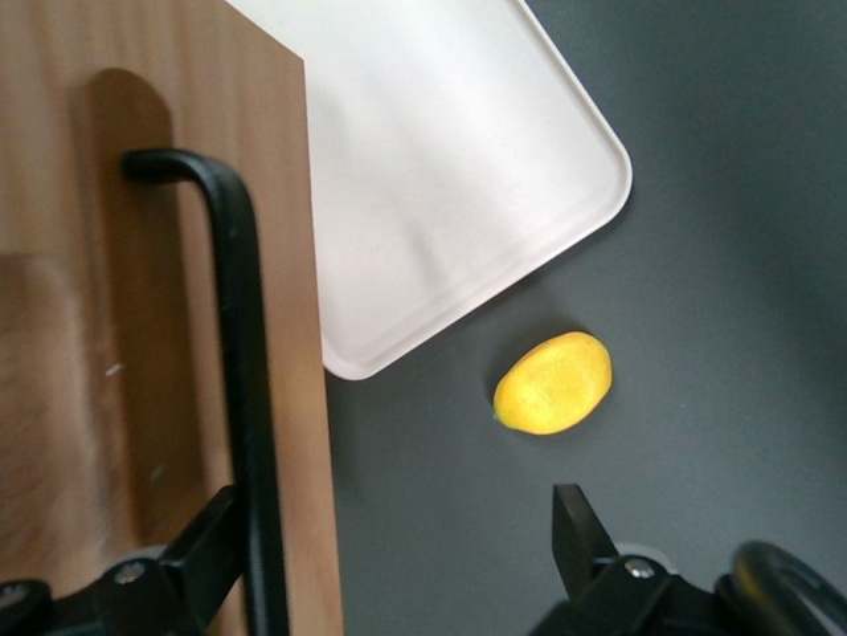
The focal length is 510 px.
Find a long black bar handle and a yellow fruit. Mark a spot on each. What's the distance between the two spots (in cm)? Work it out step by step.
Long black bar handle: at (228, 204), depth ≈ 12.5 cm
Yellow fruit: at (560, 380), depth ≈ 32.9 cm
Gap across the image ≈ 15.0 cm
Depth gap = 32.9 − 12.5 = 20.4 cm
Straight-line distance = √(gap across the image² + depth gap²) = √(15.0² + 20.4²) = 25.3 cm
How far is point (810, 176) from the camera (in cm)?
30.8
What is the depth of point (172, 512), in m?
0.15
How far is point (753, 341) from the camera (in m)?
0.33
